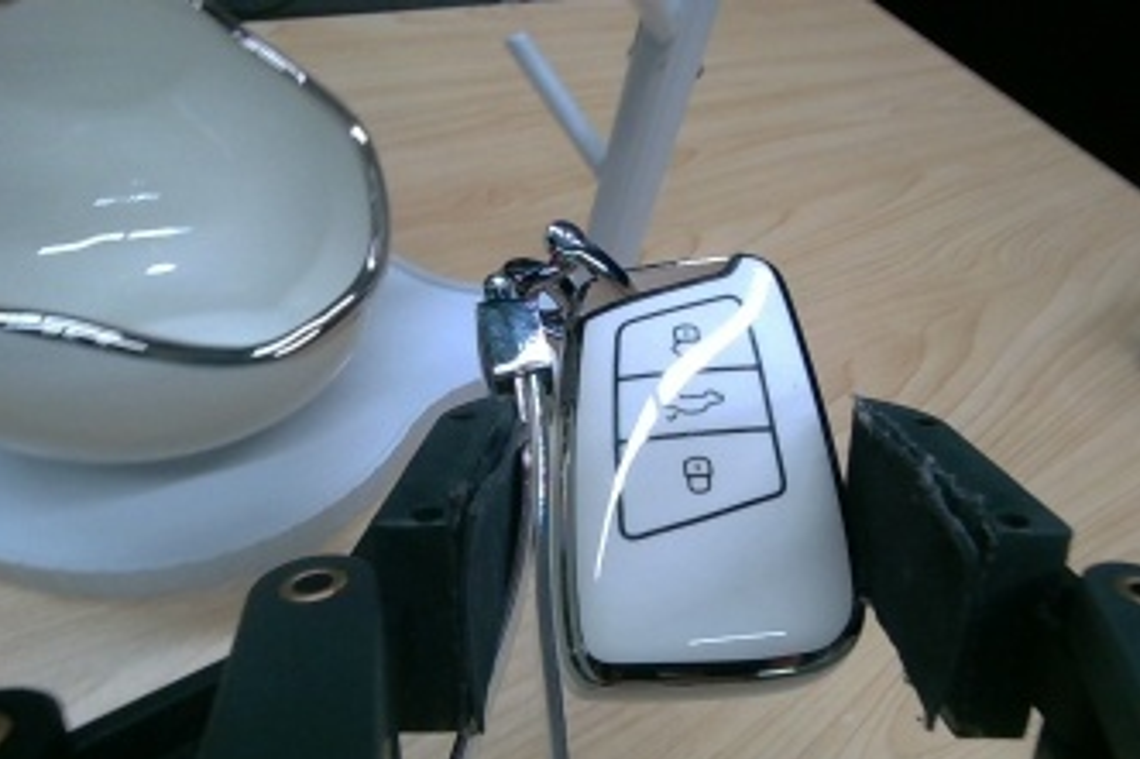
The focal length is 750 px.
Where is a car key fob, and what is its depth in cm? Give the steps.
Pixel: (705, 540)
Edge pixels: (564, 491), (833, 457)
Size in pixels = √((833 − 564)² + (491 − 457)²) = 271 px
True size ≈ 3.6 cm
Distance = focal length × true size ÷ size in pixels = 750 × 3.6 ÷ 271 = 10.0 cm
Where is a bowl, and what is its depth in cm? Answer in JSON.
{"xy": [139, 207], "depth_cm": 23.7}
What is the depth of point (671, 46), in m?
0.201
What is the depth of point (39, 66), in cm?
21.2
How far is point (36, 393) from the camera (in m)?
0.165
